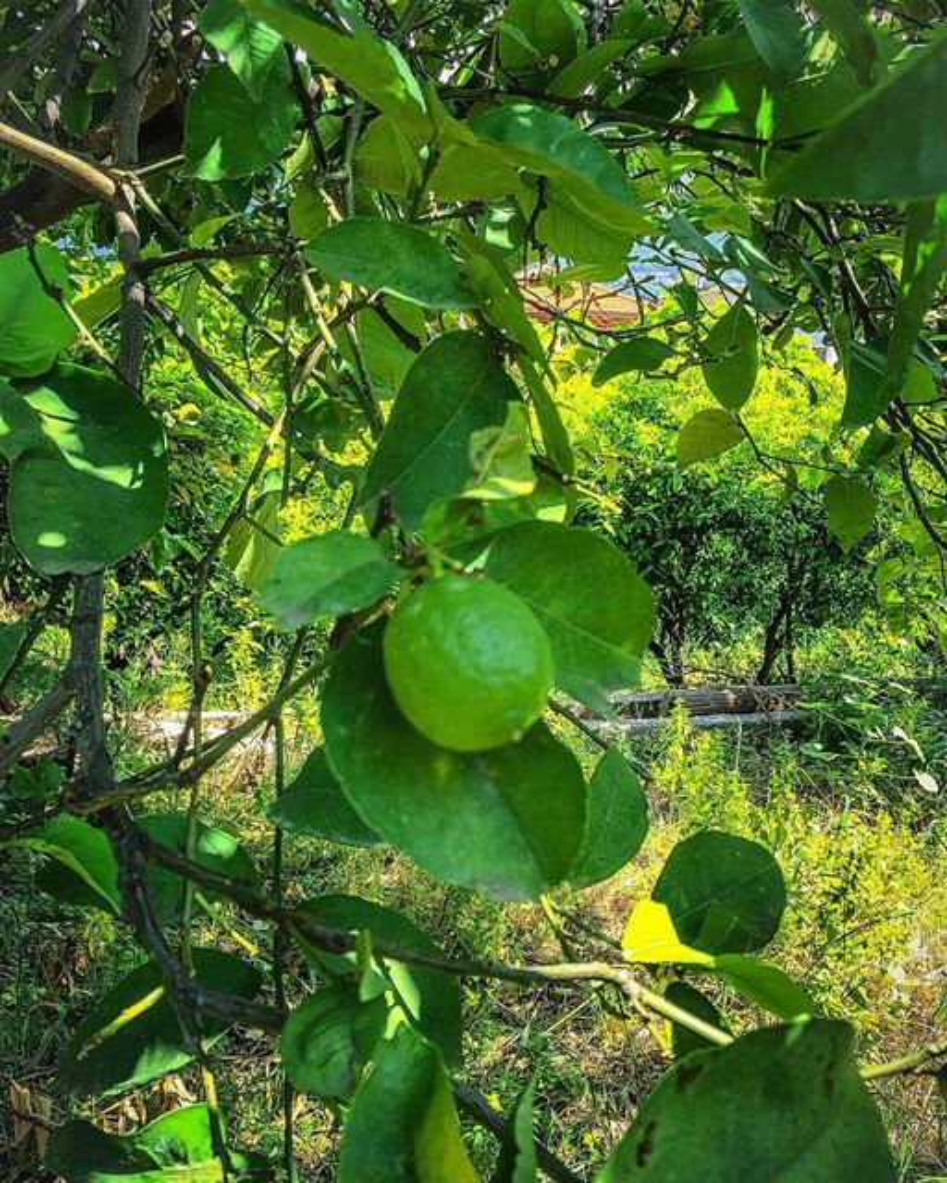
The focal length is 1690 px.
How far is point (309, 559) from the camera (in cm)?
46.2
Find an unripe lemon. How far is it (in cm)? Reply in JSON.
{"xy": [468, 662], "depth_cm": 44.1}
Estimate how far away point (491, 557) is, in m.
0.49
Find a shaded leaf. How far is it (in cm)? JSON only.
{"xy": [759, 1115], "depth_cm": 50.1}
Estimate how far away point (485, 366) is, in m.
0.58
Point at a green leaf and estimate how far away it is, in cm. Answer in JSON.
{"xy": [452, 792], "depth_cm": 47.0}
